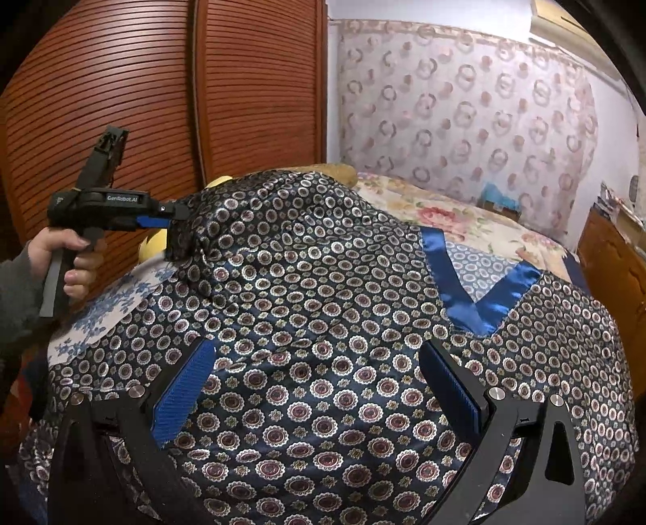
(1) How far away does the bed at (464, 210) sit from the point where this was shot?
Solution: Approximately 111.0 cm.
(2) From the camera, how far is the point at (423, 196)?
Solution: Approximately 123.6 cm.
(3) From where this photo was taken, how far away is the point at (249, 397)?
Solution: Approximately 14.3 cm.
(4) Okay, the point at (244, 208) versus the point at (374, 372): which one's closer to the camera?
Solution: The point at (374, 372).
